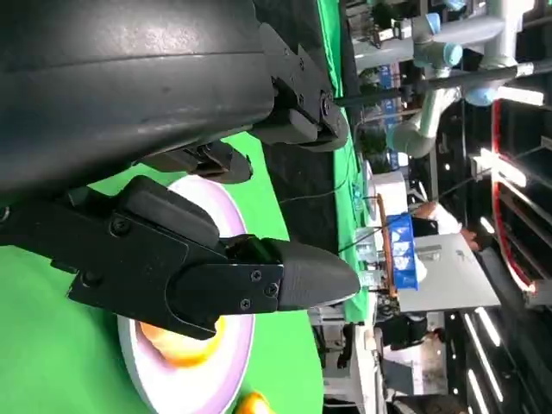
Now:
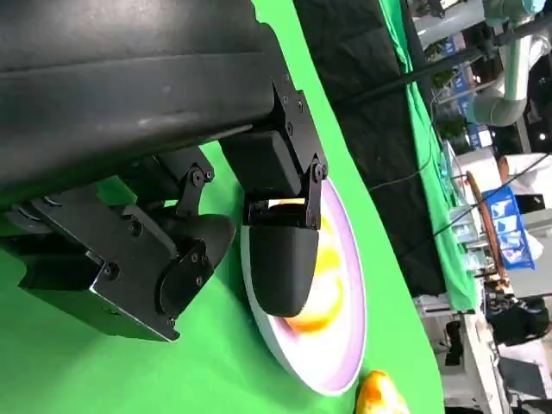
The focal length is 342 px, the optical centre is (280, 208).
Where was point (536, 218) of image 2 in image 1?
[427, 243]
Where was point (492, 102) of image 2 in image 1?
[409, 134]
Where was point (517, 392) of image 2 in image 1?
[392, 389]
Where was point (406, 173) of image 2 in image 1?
[322, 191]
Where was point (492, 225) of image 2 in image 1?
[390, 248]
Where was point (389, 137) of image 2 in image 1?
[311, 154]
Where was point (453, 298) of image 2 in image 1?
[347, 311]
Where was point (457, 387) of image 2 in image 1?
[341, 387]
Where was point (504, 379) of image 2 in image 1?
[384, 378]
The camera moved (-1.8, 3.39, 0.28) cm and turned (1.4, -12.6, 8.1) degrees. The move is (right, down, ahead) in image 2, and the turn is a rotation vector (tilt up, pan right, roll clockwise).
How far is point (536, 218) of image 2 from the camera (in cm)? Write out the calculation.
Same point in image 1: (427, 243)
Lens distortion: small
With the camera's turn undone = (427, 243) rotated by (-1.4, 12.6, -8.1) degrees = (532, 227)
Disparity in y = 227 - 218 = 9 px, too small to triangulate
Estimated depth: about 144.7 cm
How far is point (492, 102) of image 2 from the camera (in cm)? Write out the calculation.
Same point in image 1: (409, 134)
Lens distortion: small
With the camera's turn undone = (409, 134) rotated by (-1.4, 12.6, -8.1) degrees = (490, 110)
Disparity in y = 110 - 102 = 8 px, too small to triangulate
Estimated depth: about 138.5 cm
